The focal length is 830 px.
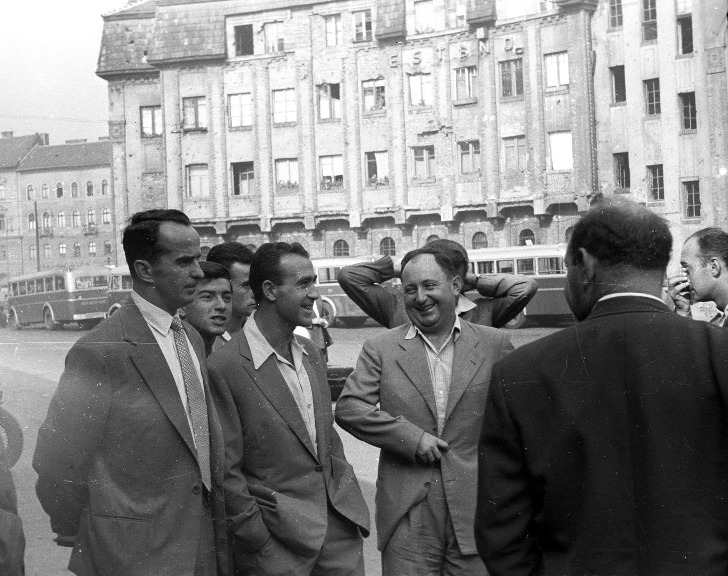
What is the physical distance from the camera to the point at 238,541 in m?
2.79

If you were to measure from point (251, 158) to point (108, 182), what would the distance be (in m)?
0.71

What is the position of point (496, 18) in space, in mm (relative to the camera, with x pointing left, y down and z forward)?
(-650, -1317, 4055)

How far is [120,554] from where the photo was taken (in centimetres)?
246

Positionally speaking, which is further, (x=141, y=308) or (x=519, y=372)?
(x=141, y=308)

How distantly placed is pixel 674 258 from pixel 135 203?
256cm

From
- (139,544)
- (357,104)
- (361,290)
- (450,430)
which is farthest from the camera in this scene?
(357,104)

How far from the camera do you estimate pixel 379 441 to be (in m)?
2.92

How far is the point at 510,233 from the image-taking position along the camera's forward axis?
4184 millimetres

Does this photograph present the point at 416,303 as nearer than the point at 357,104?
Yes

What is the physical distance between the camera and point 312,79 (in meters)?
4.24

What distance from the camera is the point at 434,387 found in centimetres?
303

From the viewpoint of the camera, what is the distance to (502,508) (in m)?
1.82

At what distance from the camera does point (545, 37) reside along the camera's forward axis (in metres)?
3.90

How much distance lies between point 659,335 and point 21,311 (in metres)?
2.65

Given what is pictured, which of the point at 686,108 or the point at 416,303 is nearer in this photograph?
the point at 416,303

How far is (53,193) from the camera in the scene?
12.0ft

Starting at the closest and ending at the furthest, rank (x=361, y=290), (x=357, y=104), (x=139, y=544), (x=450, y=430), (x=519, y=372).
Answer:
(x=519, y=372), (x=139, y=544), (x=450, y=430), (x=361, y=290), (x=357, y=104)

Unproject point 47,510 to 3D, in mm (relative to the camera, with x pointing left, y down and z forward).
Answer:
(944, 664, 2471)

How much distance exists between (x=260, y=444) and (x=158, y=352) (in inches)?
22.1

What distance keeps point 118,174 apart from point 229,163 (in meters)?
0.54

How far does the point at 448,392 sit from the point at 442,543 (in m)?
0.53

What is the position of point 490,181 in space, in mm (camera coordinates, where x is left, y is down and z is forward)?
(-629, -528, 4125)
